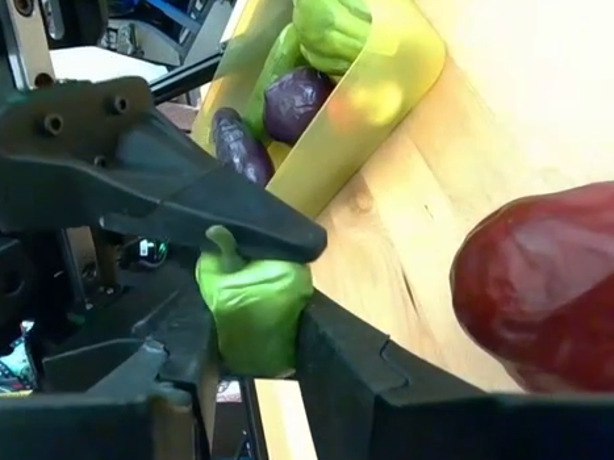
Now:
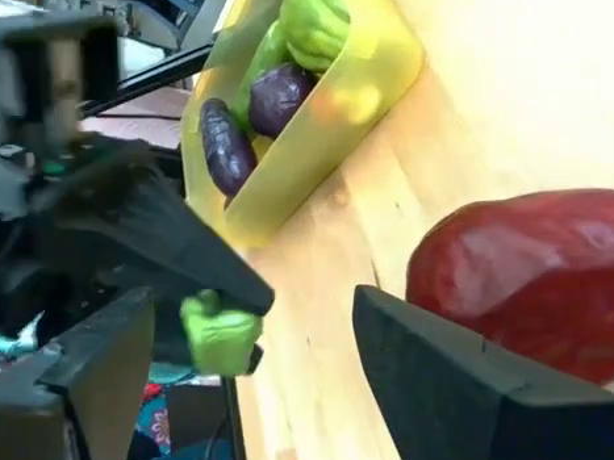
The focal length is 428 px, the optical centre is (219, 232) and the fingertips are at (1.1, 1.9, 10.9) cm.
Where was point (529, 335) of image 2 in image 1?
[604, 338]
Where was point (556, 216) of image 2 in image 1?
out of view
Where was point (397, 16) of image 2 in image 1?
[419, 13]
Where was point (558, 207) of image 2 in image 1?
out of view
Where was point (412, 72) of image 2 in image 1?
[435, 70]
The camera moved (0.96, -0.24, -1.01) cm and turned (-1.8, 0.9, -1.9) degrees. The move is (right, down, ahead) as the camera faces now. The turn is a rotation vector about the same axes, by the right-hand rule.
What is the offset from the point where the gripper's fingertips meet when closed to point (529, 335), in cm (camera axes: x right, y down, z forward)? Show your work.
In image 1: (604, 338)
Lens distortion: small
With the camera's turn undone = (604, 338) rotated by (1.8, -0.9, 1.9) degrees = (586, 335)
Shift in x = 586 - 529 = 57 px
Pixels from centre = 586 - 219 = 367 px
Depth = (focal length × move right - pixels from centre × move ahead) / shift = (428 × 0.96 - 367 × (-1.01)) / 57 = (410.88 - (-370.67)) / 57 = 781.55 / 57 = 13.7 cm
Right of the camera ≈ 10.1 cm
Down from the camera ≈ 3.3 cm
Offset = (right, down, depth) - fingertips = (10.1, 3.3, 13.7) - (1.1, 1.9, 10.9) = (9.0, 1.4, 2.8) cm
Between the fingers? no
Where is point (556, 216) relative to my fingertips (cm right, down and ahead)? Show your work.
In image 1: out of view, so can't triangulate
Depth by eye ≈ 14.2 cm
Right of the camera ≈ 11.4 cm
Down from the camera ≈ -0.6 cm
Offset = (right, down, depth) - fingertips = (11.4, -0.6, 14.2) - (1.1, 1.9, 10.9) = (10.3, -2.5, 3.3) cm
Between the fingers? no
